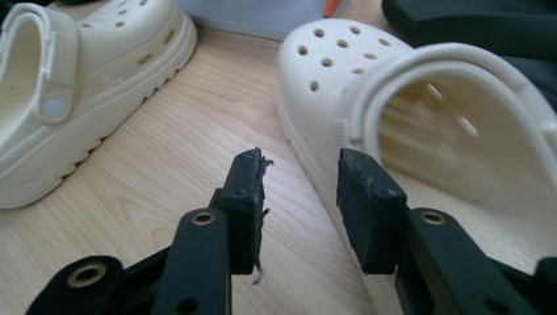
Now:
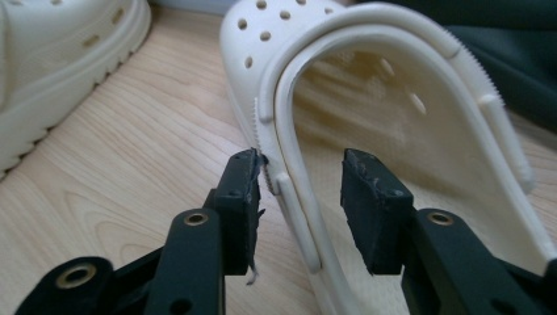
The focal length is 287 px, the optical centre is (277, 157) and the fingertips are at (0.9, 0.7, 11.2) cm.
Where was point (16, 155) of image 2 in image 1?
[73, 163]
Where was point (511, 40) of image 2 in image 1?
[552, 70]
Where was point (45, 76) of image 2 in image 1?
[104, 91]
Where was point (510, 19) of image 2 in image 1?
[552, 51]
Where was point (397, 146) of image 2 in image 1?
[447, 165]
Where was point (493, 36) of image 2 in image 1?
[533, 66]
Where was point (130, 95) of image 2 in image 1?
[179, 109]
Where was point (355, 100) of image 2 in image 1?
[403, 122]
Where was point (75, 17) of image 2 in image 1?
[134, 38]
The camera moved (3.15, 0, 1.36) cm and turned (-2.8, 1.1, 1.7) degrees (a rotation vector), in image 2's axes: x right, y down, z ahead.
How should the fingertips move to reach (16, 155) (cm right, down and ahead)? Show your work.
In image 1: (73, 163)
Lens distortion: small
Without the rotation = (73, 163) rotated by (2.8, -1.1, -1.7) degrees = (65, 155)
Shift in x = 65 - 16 = 49 px
Pixels from centre = 65 - 277 = -212 px
Depth = (focal length * move right - pixels from centre * move ahead) / shift = (287 * 3.15 - (-212) * 1.36) / 49 = (904.05 - (-288.32)) / 49 = 1192.37 / 49 = 24.3 cm
Right of the camera: about -22.4 cm
Down from the camera: about -0.1 cm
Offset = (right, down, depth) - fingertips = (-22.4, -0.1, 24.3) - (0.9, 0.7, 11.2) = (-23.3, -0.8, 13.1) cm
Between the fingers? no
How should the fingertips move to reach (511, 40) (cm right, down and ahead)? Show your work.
In image 1: (552, 70)
Lens distortion: small
Without the rotation = (552, 70) rotated by (2.8, -1.1, -1.7) degrees = (543, 48)
Shift in x = 543 - 511 = 32 px
Pixels from centre = 543 - 277 = 266 px
Depth = (focal length * move right - pixels from centre * move ahead) / shift = (287 * 3.15 - 266 * 1.36) / 32 = (904.05 - 361.76) / 32 = 542.29 / 32 = 16.9 cm
Right of the camera: about 13.9 cm
Down from the camera: about -7.0 cm
Offset = (right, down, depth) - fingertips = (13.9, -7.0, 16.9) - (0.9, 0.7, 11.2) = (13.0, -7.7, 5.7) cm
Between the fingers? no
